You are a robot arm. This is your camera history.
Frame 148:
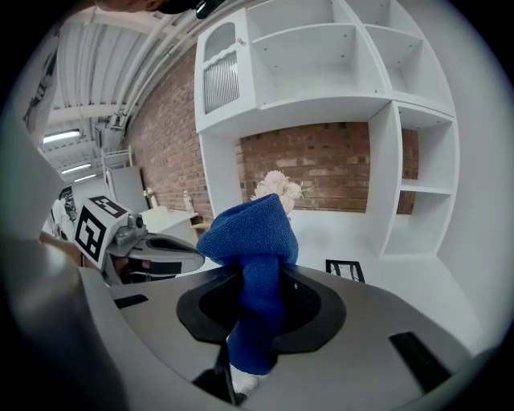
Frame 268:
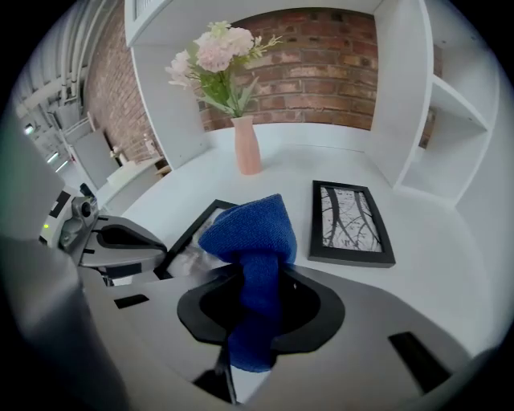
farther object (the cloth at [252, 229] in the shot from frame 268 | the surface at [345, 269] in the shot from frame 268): the surface at [345, 269] in the shot from frame 268
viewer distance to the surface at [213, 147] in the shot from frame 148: 20.3 inches
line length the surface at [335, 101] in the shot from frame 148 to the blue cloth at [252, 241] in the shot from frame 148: 16.6 inches
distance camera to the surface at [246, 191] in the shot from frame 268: 9.5 inches
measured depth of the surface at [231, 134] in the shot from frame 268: 18.8 inches
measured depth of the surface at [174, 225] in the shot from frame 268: 7.6 inches
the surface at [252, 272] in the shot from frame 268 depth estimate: 3.1 inches
